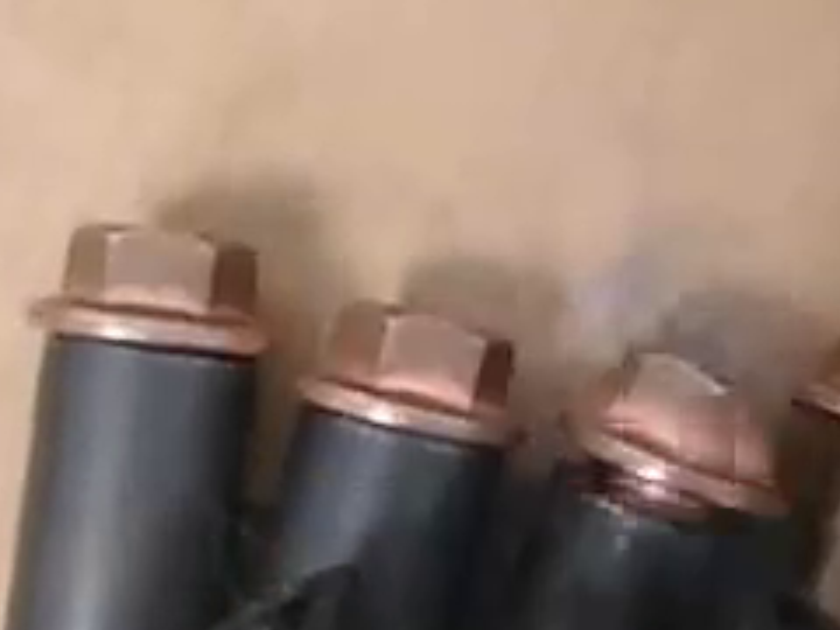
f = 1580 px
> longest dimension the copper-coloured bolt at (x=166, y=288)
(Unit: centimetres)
1.7
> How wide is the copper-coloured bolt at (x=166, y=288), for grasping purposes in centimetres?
1.1
